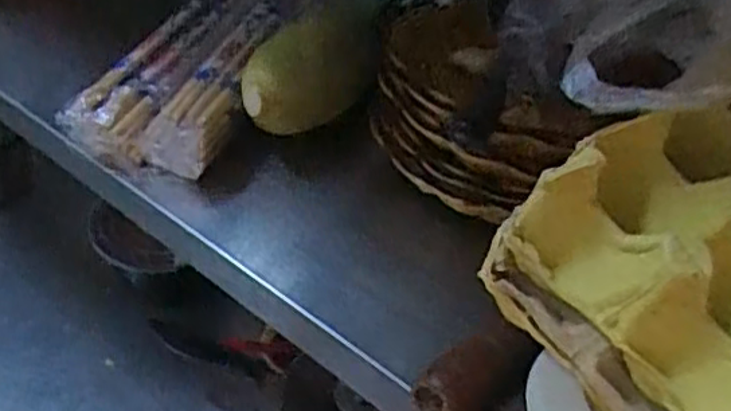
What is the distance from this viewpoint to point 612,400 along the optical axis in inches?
11.18

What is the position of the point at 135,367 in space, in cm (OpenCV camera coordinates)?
(-25.6, 18.0, 83.7)

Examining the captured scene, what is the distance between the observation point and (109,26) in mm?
841

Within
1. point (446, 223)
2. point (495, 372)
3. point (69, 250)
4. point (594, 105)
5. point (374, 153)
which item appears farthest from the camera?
point (69, 250)

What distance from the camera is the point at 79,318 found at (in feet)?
2.869

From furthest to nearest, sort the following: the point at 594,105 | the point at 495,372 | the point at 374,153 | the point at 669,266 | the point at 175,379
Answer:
the point at 175,379
the point at 374,153
the point at 495,372
the point at 594,105
the point at 669,266

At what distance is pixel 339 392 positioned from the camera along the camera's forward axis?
0.735 m

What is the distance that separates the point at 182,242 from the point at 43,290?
0.510 m

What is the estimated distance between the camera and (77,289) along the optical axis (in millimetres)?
899

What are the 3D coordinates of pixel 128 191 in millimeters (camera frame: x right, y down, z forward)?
(-156, -10, 500)

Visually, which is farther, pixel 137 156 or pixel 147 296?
pixel 147 296

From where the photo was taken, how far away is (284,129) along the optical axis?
50.7 centimetres

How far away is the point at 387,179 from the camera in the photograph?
516 millimetres

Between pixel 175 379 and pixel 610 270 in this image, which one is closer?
pixel 610 270

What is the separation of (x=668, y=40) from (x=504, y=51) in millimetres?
147

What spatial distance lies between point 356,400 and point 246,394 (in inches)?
5.62

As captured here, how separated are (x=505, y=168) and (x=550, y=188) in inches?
6.33

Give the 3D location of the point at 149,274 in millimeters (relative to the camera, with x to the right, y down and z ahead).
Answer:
(-242, 78, 853)

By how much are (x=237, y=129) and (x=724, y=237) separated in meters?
0.298

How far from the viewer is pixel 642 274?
270mm

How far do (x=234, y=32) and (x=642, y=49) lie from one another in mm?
297

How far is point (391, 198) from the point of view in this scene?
51.0cm
